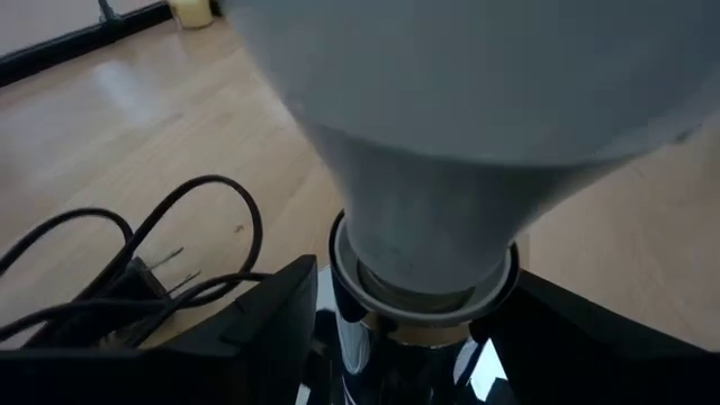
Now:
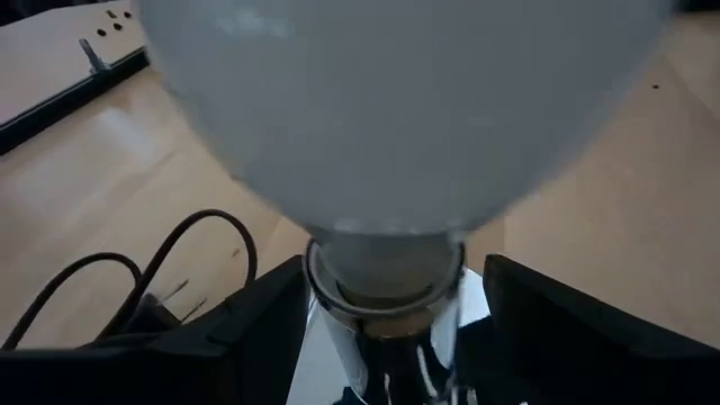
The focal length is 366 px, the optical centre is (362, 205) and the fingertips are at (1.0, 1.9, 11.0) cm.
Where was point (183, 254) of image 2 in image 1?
[181, 219]
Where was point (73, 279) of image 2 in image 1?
[58, 231]
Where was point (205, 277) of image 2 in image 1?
[202, 248]
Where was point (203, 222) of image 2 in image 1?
[207, 186]
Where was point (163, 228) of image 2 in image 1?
[162, 189]
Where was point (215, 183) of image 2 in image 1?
[225, 149]
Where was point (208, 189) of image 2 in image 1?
[216, 154]
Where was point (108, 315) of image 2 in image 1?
[91, 274]
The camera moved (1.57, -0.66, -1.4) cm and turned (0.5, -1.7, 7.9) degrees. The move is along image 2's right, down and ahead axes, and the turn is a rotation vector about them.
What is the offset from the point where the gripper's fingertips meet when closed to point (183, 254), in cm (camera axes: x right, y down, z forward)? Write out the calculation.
Same point in image 1: (181, 219)
Lens distortion: small
Corrected for the turn = (181, 219) rotated by (-0.5, 1.7, -7.9) degrees = (198, 246)
Disparity in x = 198 − 183 = 15 px
Pixels from centre = 198 − 362 = -164 px
Depth = (focal length × move right − pixels from centre × move ahead) ÷ disparity = (366 × 1.57 − (-164) × (-1.4)) ÷ 15 = (574.62 − 229.6) ÷ 15 = 345.02 ÷ 15 = 23.0 cm
Right of the camera = (x − centre x) × depth ÷ focal length = (183 − 362) × 23.0 ÷ 366 = -11.2 cm
Down from the camera = (y − centre y) × depth ÷ focal length = (254 − 205) × 23.0 ÷ 366 = 3.1 cm
From the fingertips = (right, down, depth) − fingertips = (-11.2, 3.1, 23.0) − (1.0, 1.9, 11.0) = (-12.2, 1.2, 12.0) cm
If I closed now, would that point be between the fingertips? no
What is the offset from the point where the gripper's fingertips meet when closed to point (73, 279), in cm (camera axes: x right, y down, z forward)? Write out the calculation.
Same point in image 1: (58, 231)
Lens distortion: small
Corrected for the turn = (58, 231) rotated by (-0.5, 1.7, -7.9) degrees = (82, 273)
Disparity in x = 82 − 73 = 9 px, too small to triangulate
Depth by eye ≈ 22.2 cm
Right of the camera ≈ -17.8 cm
Down from the camera ≈ 4.6 cm
From the fingertips = (right, down, depth) − fingertips = (-17.8, 4.6, 22.2) − (1.0, 1.9, 11.0) = (-18.8, 2.7, 11.2) cm
If I closed now, would that point be between the fingertips? no
